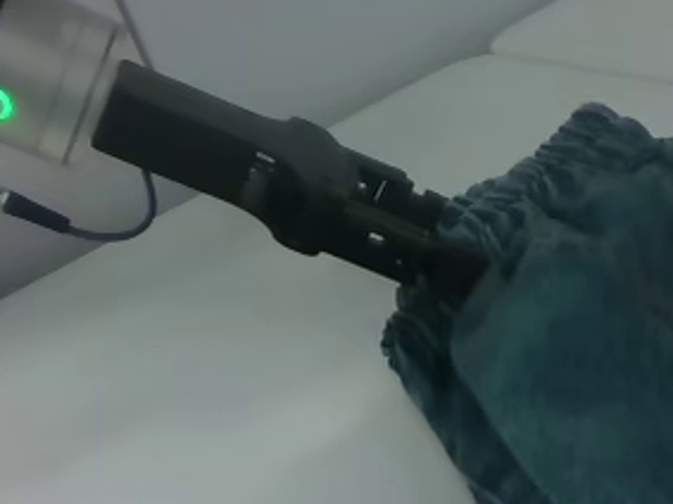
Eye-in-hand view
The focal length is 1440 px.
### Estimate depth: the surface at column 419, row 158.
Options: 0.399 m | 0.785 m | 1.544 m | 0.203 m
0.785 m

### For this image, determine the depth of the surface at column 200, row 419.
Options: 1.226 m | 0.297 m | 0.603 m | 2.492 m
0.603 m

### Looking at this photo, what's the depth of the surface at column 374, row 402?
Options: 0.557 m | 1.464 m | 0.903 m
0.557 m

